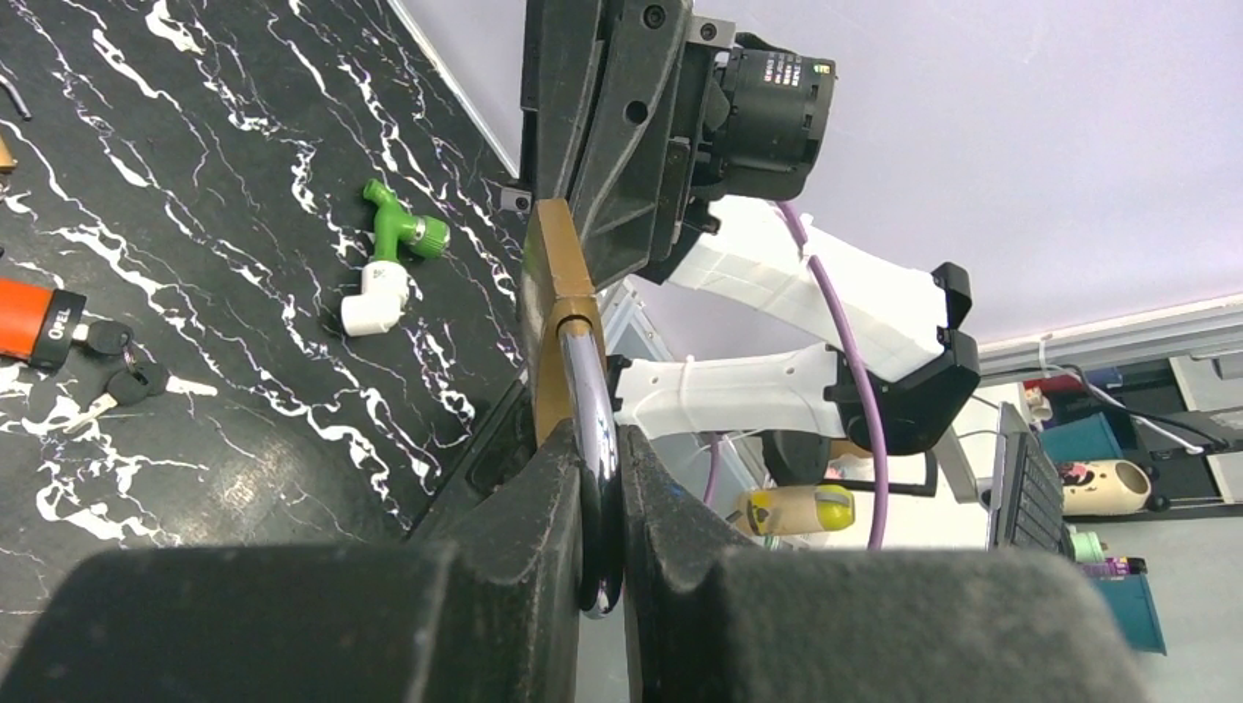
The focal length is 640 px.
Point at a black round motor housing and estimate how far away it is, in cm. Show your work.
Pixel: (765, 139)
Opposite edges: (752, 196), (781, 49)
Apparent size = sqrt((781 - 752)**2 + (196 - 49)**2) = 150 px
Real size ~ 7.0 cm
Distance = focal length * real size / apparent size = 640 * 7.0 / 150 = 29.9 cm
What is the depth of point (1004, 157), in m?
0.609
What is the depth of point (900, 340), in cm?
41.0
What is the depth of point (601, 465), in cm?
11.5
